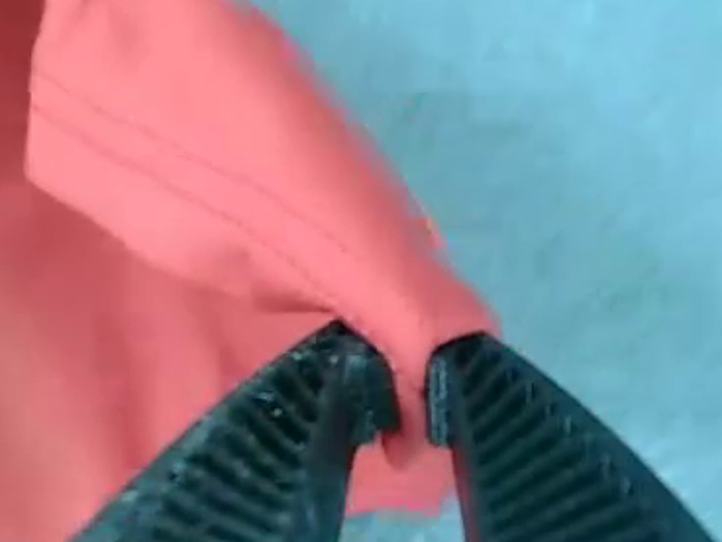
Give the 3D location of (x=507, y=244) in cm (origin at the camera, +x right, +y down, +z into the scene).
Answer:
(5.1, -0.9, 30.6)

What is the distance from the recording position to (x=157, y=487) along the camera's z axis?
100 millimetres

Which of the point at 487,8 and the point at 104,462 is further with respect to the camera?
the point at 487,8

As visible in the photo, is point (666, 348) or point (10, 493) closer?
point (10, 493)

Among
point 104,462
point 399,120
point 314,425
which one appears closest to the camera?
point 314,425

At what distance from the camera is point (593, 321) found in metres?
0.31

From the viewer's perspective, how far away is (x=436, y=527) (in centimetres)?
29.9

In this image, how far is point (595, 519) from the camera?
9.2cm

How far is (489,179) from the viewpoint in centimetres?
30.6

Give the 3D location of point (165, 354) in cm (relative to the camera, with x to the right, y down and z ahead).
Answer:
(-5.5, 2.4, 26.1)

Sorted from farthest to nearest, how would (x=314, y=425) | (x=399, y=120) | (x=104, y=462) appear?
(x=399, y=120), (x=104, y=462), (x=314, y=425)

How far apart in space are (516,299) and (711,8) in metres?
0.13

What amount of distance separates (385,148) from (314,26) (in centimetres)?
5.1

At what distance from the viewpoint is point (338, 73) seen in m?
0.30

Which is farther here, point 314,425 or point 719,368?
point 719,368

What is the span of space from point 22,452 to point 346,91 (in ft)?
0.49

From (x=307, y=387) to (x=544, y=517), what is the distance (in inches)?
1.51

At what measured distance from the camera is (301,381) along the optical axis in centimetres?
12.0

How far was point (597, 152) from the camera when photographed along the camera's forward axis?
1.018 ft

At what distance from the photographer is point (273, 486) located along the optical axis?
0.10 meters

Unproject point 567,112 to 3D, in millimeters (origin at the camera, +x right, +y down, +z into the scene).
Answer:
(73, -56, 310)

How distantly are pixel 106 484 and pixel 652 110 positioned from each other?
0.22 m

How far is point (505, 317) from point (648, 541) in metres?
0.22
